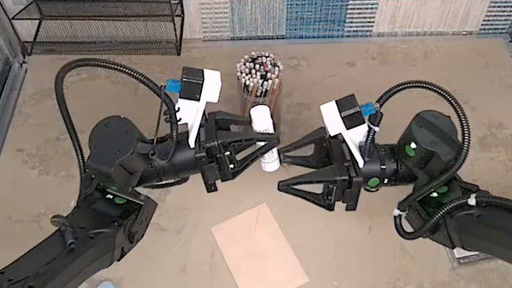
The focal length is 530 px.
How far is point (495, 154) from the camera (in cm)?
103.2
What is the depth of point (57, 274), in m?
0.666
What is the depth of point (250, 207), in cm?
96.0
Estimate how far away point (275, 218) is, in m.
0.942
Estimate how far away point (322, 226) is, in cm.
92.5
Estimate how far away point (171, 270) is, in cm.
90.7
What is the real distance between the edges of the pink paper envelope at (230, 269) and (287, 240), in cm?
10.9
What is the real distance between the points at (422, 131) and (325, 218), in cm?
36.5
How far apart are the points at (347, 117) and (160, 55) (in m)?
0.674
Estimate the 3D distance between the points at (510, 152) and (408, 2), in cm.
39.2
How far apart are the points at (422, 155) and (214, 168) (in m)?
0.248
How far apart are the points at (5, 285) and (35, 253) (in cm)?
5.4
